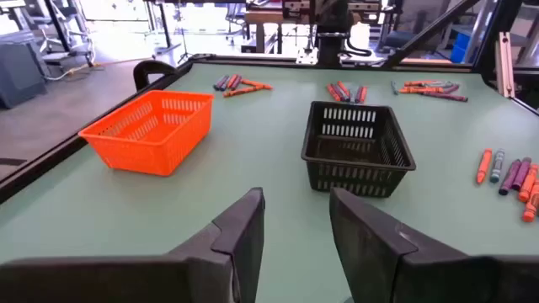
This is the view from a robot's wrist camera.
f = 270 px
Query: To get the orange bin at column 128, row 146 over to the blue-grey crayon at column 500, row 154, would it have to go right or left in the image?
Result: right
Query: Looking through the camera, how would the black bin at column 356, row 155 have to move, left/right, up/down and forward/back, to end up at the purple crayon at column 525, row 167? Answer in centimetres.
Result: 22 cm right, 2 cm down and 4 cm back
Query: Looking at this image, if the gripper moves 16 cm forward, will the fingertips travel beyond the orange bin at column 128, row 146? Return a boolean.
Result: false
